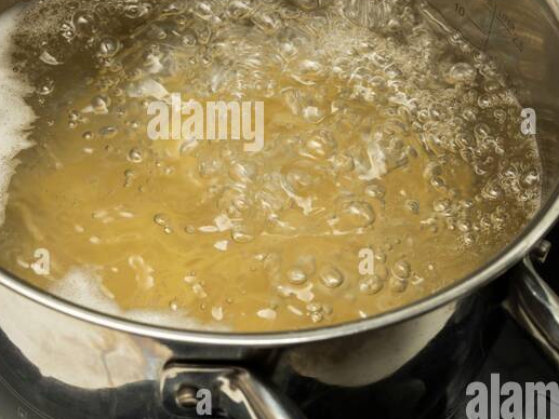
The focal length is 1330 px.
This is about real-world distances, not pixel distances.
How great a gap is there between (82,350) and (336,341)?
0.27ft

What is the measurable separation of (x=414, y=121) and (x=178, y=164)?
0.11 meters

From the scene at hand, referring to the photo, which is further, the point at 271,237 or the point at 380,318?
the point at 271,237

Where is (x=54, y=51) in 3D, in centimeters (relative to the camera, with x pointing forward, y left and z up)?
(59, 10, 7)

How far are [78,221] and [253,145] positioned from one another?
84 millimetres

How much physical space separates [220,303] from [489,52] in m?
0.18

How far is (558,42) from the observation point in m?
0.51

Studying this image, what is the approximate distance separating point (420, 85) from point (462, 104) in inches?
0.8

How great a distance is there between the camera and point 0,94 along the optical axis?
1.86 feet

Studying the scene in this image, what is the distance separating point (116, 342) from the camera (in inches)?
15.9

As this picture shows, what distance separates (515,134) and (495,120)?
1 cm

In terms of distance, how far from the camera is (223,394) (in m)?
0.41

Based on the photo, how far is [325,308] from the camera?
50cm

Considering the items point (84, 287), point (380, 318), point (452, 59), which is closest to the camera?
point (380, 318)

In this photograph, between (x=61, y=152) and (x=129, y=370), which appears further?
(x=61, y=152)

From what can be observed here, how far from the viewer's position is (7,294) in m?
0.42

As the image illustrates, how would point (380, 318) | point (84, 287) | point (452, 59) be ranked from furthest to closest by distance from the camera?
point (452, 59) > point (84, 287) > point (380, 318)

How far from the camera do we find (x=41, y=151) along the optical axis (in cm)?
55

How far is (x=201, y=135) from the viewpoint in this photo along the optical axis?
566 millimetres

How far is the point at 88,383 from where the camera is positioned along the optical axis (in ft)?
1.43

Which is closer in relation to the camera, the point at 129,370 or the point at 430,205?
the point at 129,370

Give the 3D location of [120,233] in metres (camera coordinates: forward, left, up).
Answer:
(0.52, 0.06, -0.01)

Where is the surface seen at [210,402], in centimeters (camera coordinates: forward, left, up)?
(43, 2, -6)
